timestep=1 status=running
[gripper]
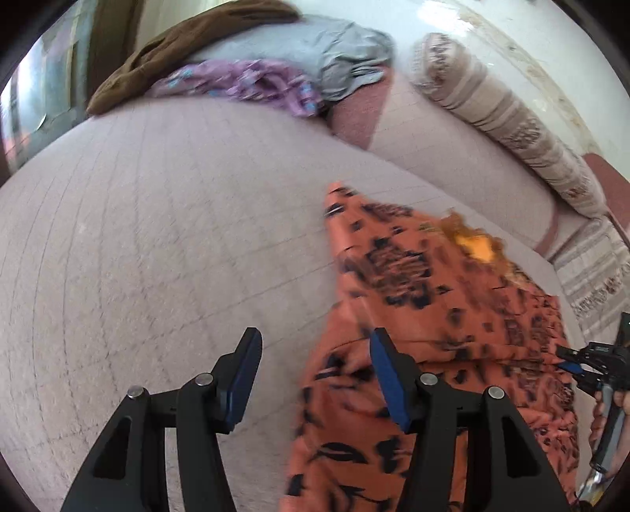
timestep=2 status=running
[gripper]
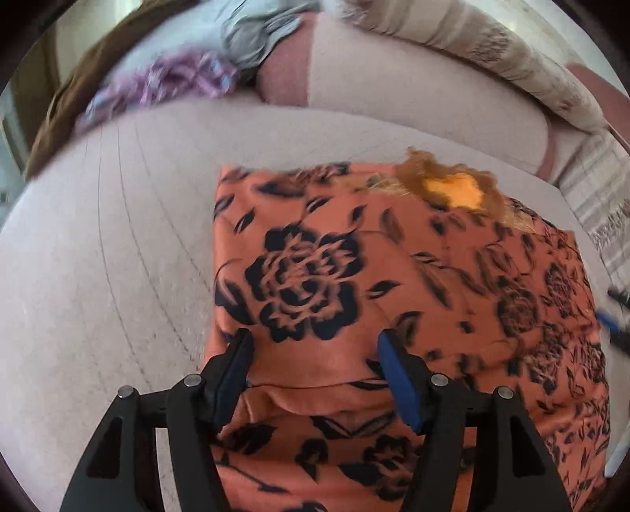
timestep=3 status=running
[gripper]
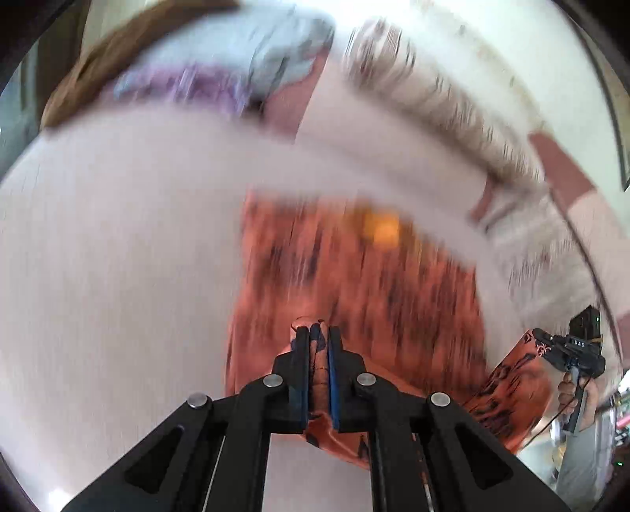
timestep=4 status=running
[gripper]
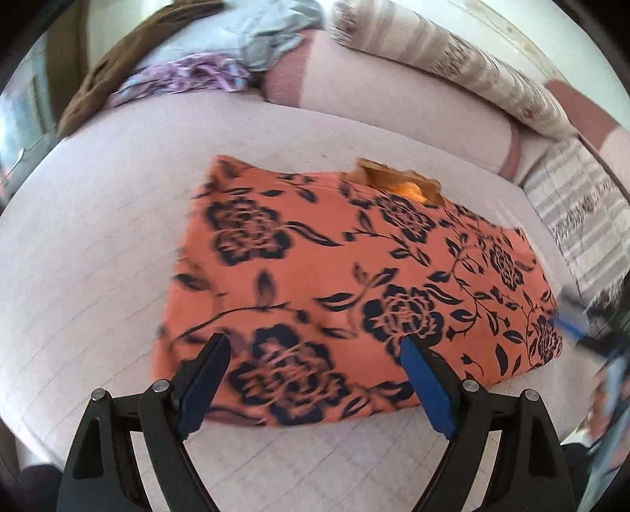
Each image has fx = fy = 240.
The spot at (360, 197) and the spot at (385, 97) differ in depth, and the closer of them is the spot at (360, 197).
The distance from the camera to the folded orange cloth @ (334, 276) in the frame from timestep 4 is 19.4 centimeters.
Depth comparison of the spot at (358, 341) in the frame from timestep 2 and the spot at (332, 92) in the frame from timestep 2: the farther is the spot at (332, 92) in the frame from timestep 2.
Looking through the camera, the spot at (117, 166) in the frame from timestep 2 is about 22.3 centimeters away.
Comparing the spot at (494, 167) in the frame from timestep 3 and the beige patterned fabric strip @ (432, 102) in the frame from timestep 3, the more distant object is the spot at (494, 167) in the frame from timestep 3.
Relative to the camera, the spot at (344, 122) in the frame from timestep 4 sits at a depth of 42.1 centimeters.
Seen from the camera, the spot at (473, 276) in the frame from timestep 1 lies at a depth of 23.6 centimeters.
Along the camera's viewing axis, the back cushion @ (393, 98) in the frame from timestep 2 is 34.0 centimeters out.
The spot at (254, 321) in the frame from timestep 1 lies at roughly 15.2 centimeters from the camera.
